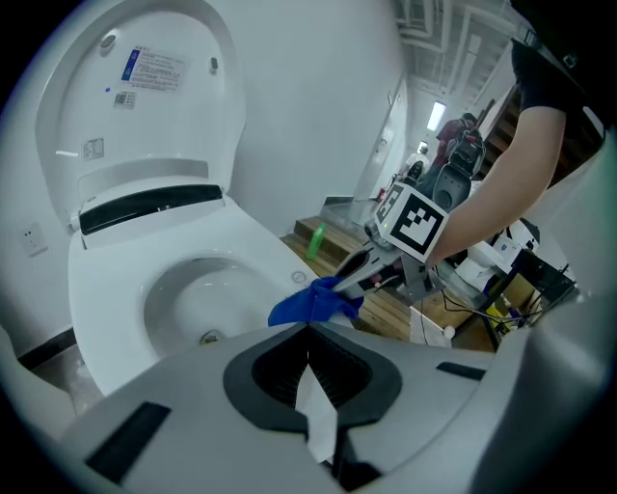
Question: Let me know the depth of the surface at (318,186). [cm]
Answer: Maybe 110.6 cm.

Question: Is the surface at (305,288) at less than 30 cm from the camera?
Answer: Yes.

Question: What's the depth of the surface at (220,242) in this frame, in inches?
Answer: Maybe 10.6 in.

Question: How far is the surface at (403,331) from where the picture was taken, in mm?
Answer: 633 mm.

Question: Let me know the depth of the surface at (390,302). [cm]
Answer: That's 79.6 cm.

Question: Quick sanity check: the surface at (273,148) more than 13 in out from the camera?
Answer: Yes.

